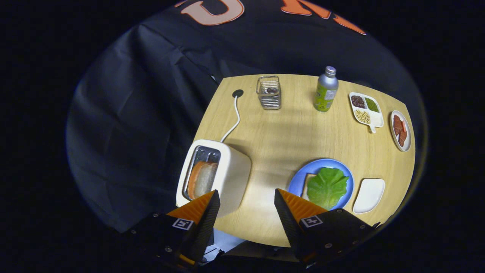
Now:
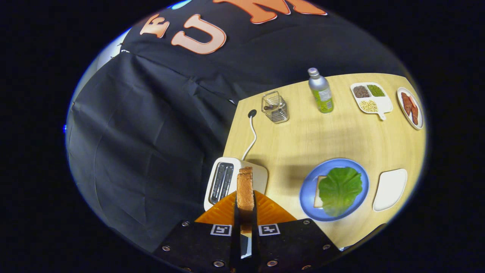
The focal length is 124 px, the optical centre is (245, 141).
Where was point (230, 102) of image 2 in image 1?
[212, 78]
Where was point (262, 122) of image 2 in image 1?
[248, 105]
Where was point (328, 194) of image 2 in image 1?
[316, 193]
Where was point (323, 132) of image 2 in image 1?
[315, 129]
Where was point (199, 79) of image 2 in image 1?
[187, 50]
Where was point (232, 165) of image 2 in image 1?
[217, 151]
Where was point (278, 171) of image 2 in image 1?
[263, 162]
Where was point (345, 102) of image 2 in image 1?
[340, 106]
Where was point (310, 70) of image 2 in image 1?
[328, 68]
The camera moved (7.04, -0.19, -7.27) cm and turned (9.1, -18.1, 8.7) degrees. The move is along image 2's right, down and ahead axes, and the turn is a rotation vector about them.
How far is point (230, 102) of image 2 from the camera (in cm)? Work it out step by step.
Match in image 1: (212, 78)
Lens distortion: too large to triangulate
Estimated depth ≈ 101.4 cm
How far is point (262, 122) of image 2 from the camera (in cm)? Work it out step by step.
Match in image 1: (248, 105)
Lens distortion: too large to triangulate
Estimated depth ≈ 56.7 cm
